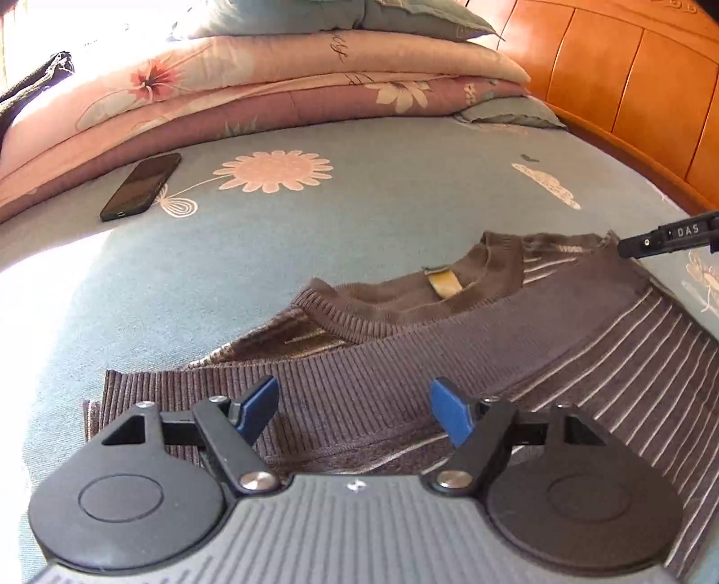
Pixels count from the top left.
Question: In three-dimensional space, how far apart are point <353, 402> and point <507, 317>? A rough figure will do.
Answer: approximately 123 millimetres

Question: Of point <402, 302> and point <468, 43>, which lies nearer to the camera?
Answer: point <402, 302>

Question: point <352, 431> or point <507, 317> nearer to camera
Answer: point <352, 431>

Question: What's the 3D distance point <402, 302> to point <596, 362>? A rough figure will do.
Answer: approximately 150 millimetres

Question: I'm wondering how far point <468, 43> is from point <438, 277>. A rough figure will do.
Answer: approximately 728 millimetres

